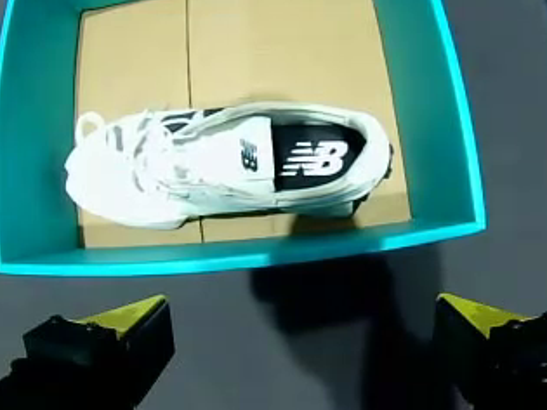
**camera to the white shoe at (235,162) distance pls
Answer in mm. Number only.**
257

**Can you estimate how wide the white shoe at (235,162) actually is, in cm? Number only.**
7.8

